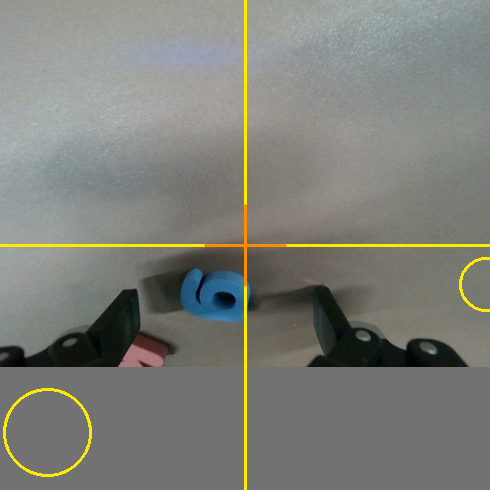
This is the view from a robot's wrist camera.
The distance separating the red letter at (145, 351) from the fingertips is 5 cm.
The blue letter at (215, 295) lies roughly 2 cm from the fingertips.
